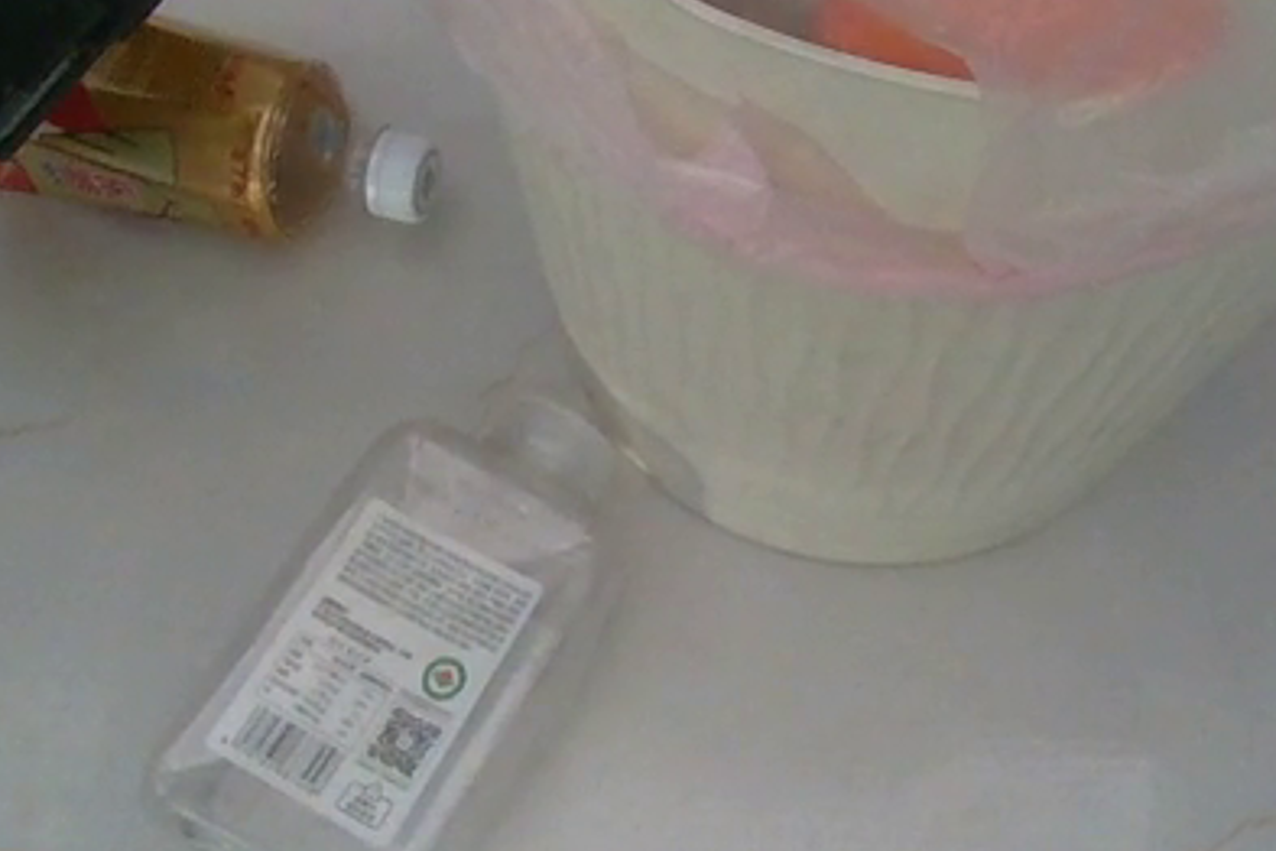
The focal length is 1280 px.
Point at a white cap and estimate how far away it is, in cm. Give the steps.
Position in the image: (407, 160)
Opposite edges: (390, 220), (412, 135)
Size in pixels = sqrt((412 - 390)**2 + (220 - 135)**2) = 88 px
Physical size ~ 3.0 cm
Distance = focal length * physical size / size in pixels = 1280 * 3.0 / 88 = 43.6 cm
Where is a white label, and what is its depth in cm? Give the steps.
Position in the image: (378, 667)
Opposite edges: (297, 798), (449, 541)
Size in pixels = sqrt((449 - 297)**2 + (798 - 541)**2) = 299 px
Physical size ~ 8.2 cm
Distance = focal length * physical size / size in pixels = 1280 * 8.2 / 299 = 35.1 cm
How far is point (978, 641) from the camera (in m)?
0.410
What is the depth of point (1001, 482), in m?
0.357
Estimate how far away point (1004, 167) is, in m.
0.186
